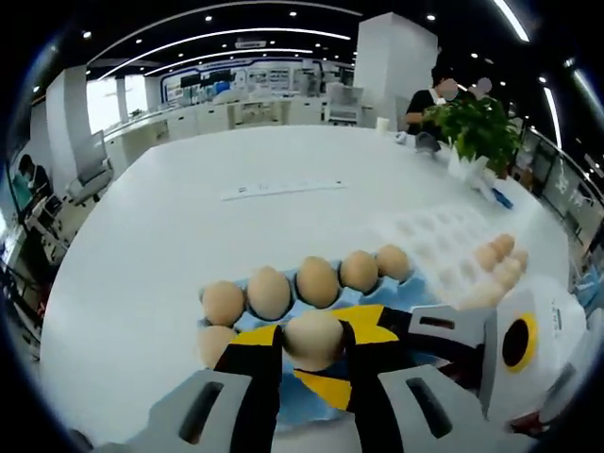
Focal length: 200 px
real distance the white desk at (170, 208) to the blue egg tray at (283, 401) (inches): 15
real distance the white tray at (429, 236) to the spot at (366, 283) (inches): 6
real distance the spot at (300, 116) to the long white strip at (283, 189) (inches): 95
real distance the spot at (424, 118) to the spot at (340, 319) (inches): 31
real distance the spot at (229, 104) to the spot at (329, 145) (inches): 82
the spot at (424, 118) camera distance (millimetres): 581
